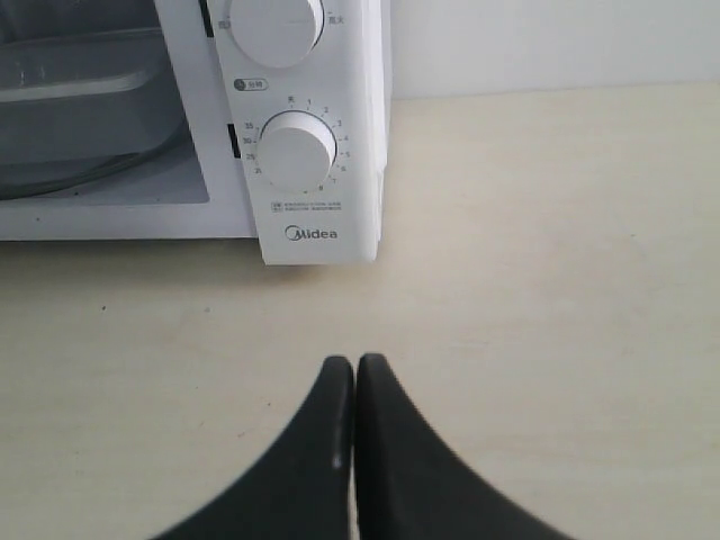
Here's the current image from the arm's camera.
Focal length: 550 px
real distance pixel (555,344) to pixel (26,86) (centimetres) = 41.5
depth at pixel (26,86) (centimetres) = 41.5
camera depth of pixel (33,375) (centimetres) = 35.5
